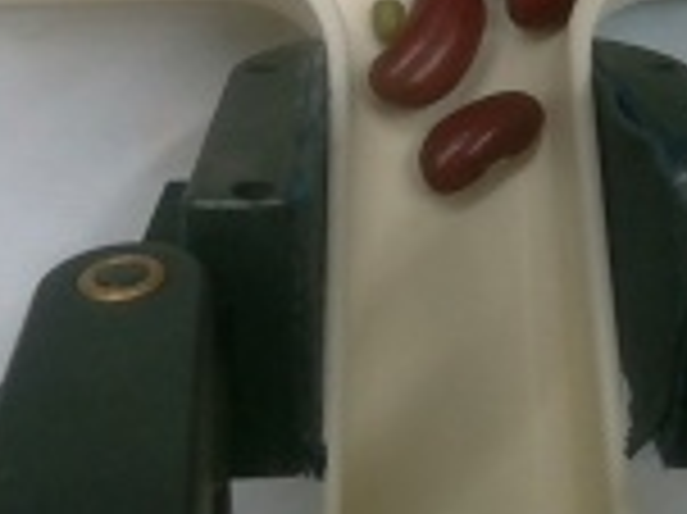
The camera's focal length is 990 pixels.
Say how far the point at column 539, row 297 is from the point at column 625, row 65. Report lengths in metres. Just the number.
0.025
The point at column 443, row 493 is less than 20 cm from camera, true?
Yes.
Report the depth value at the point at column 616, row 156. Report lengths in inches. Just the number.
2.9
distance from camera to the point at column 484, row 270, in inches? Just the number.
3.9
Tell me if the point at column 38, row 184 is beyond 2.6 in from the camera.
Yes.
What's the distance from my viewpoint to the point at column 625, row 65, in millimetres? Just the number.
81
